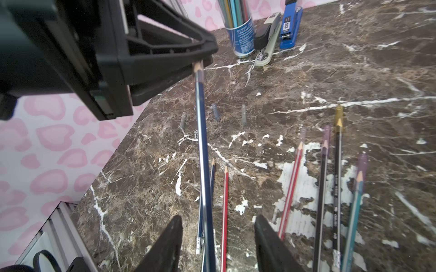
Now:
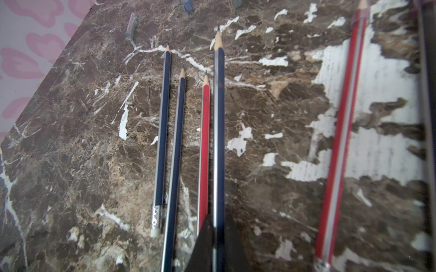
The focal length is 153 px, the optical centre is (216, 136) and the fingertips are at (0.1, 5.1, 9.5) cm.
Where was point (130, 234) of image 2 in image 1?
[183, 252]
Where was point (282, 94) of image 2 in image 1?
[263, 184]
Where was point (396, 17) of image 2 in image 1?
[315, 154]
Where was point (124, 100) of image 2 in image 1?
[178, 169]
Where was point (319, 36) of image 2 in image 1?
[282, 155]
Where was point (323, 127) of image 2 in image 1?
[279, 206]
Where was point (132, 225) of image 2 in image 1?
[184, 247]
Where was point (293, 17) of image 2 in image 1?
[271, 140]
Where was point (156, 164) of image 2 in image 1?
[198, 213]
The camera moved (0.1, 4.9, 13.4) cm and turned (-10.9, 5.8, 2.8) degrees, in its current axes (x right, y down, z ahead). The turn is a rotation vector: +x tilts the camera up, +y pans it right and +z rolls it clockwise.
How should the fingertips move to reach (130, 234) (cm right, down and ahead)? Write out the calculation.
In image 1: (183, 252)
Lens distortion: small
Without the rotation = (183, 252) rotated by (10.9, -5.8, -2.8) degrees = (176, 215)
Disparity in x = 176 - 130 = 46 px
Pixels from centre = 176 - 216 = -40 px
Depth = (focal length * move right - pixels from centre * move ahead) / disparity = (153 * 0.1 - (-40) * 13.4) / 46 = (15.3 - (-536)) / 46 = 551.3 / 46 = 12.0 cm
Right of the camera: about -6.7 cm
Down from the camera: about 7.2 cm
Offset = (right, down, depth) - fingertips = (-6.7, 7.2, 12.0) - (0.1, 5.1, 9.5) = (-6.8, 2.1, 2.5) cm
Between the fingers? no
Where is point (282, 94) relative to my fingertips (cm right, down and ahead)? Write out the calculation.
In image 1: (263, 184)
Lens distortion: small, but non-square pixels can throw off triangulation
Depth by eye: about 11.4 cm
Right of the camera: about 5.0 cm
Down from the camera: about -3.0 cm
Offset = (right, down, depth) - fingertips = (5.0, -3.0, 11.4) - (0.1, 5.1, 9.5) = (4.9, -8.1, 1.9) cm
Between the fingers? no
